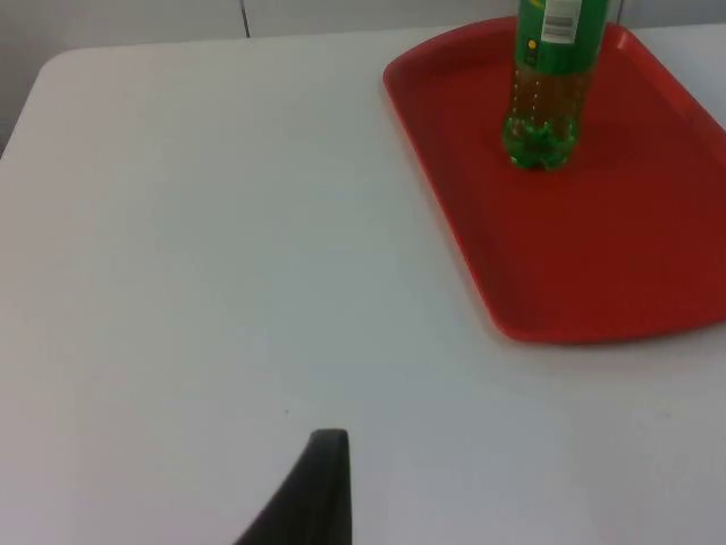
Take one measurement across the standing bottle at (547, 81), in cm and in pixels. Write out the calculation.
True size ≈ 6.0 cm
Edges: (512, 77), (590, 87)
Size in pixels = sqrt((590 - 512)^2 + (87 - 77)^2) = 79 px
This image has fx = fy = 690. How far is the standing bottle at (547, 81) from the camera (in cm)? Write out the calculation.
Distance from the camera = focal length * true size / size in pixels = 690 * 6.0 / 79 = 52.4 cm
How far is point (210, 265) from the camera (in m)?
0.532
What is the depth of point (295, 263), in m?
0.530
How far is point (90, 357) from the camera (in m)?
0.479
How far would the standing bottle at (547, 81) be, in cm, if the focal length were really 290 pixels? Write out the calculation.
Distance from the camera = focal length * true size / size in pixels = 290 * 6.0 / 79 = 22.0 cm
